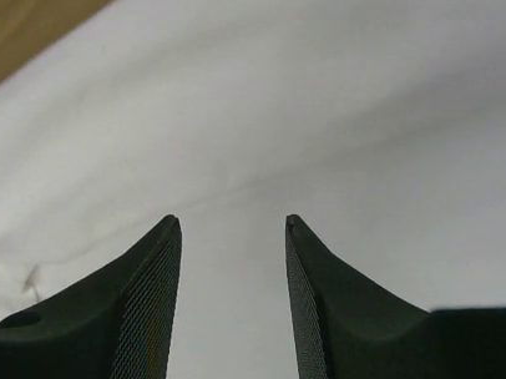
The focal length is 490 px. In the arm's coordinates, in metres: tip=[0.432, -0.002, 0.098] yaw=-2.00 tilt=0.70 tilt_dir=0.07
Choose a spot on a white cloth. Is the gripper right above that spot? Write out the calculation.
White cloth: pixel (372, 47)
Going straight down, the gripper lands at: (303, 162)
Offset right in the image ~ 0.029 m
Offset up in the image ~ 0.050 m
Image right, in the arm's axes = (cos(yaw), sin(yaw)) = (cos(-2.00), sin(-2.00)) = (-0.416, -0.909)
Image up, in the arm's axes = (-sin(yaw), cos(yaw)) = (0.909, -0.416)
Move = offset right * image right + offset up * image up = 0.029 * (-0.416, -0.909) + 0.050 * (0.909, -0.416) = (0.033, -0.047) m
Goal = tip + move = (0.432, -0.002) + (0.033, -0.047) = (0.465, -0.049) m
Length of the move = sqrt(0.033**2 + (-0.047)**2) = 0.057 m
Lined up (within 0.02 m)? 0.057 >= 0.02, so no
